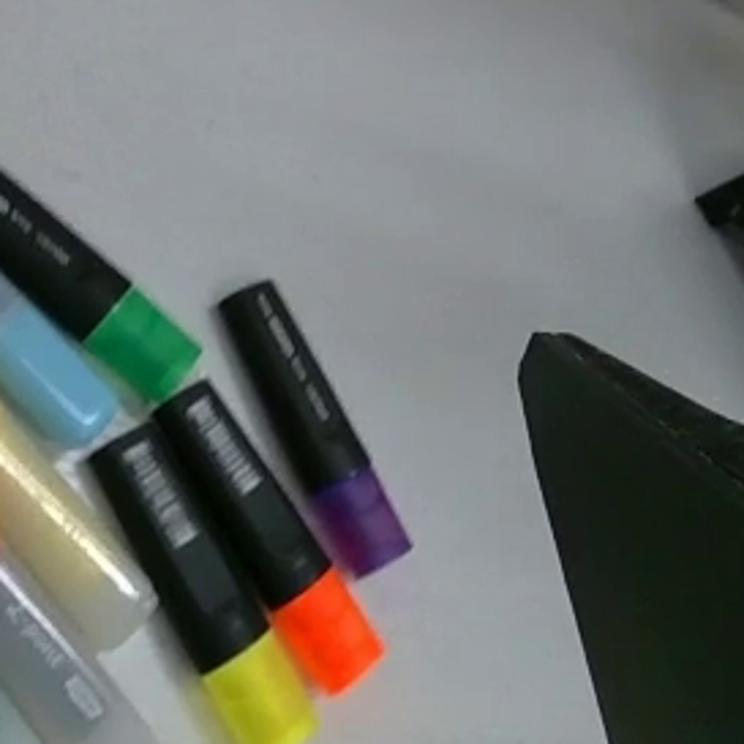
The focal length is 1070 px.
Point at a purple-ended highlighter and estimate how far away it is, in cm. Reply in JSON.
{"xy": [314, 431], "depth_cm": 35.7}
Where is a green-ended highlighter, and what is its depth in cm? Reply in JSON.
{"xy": [61, 273], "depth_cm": 33.1}
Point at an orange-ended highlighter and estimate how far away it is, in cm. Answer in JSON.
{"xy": [262, 538], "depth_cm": 32.9}
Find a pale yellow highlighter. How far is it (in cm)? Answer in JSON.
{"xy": [6, 456], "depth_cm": 30.0}
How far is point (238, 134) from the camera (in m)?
0.412
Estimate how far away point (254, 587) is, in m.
0.329
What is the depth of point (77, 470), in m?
0.324
